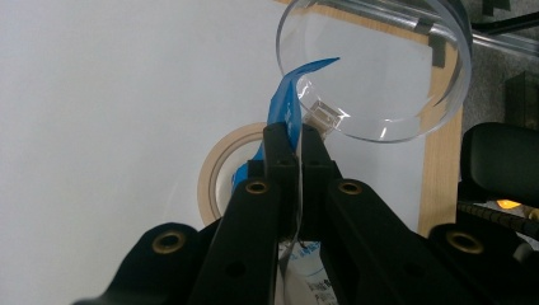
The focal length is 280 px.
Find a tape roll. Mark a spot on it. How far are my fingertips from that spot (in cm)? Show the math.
Where the fingertips would meet: at (281, 140), depth ≈ 10.8 cm
Tape roll: at (214, 189), depth ≈ 15.1 cm
Forward = object depth - fingertip depth = 15.1 - 10.8 = 4.3 cm
Right of the fingertips ≈ -3.5 cm
Down from the fingertips ≈ 2.5 cm
Straight-line distance = √(forward² + right² + down²) = √(4.3² + (-3.5)² + 2.5²) = 6.1 cm
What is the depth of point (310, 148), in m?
0.098
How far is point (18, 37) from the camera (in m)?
0.254
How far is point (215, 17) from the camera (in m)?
0.283
